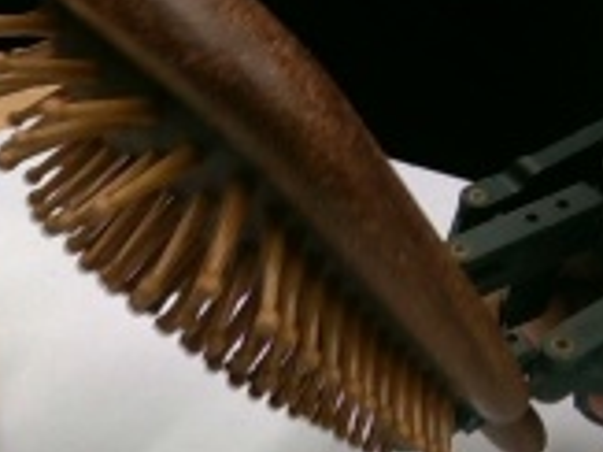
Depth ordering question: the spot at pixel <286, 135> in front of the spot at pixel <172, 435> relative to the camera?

Yep

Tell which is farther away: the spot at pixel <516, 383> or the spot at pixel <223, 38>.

The spot at pixel <516, 383>

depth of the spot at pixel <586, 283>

Around 26.1 cm

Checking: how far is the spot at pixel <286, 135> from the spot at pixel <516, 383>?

Around 7.1 cm

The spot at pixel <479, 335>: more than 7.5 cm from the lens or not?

Yep

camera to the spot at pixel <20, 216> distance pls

Around 46.1 cm

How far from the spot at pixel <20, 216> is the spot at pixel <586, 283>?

Around 32.2 cm

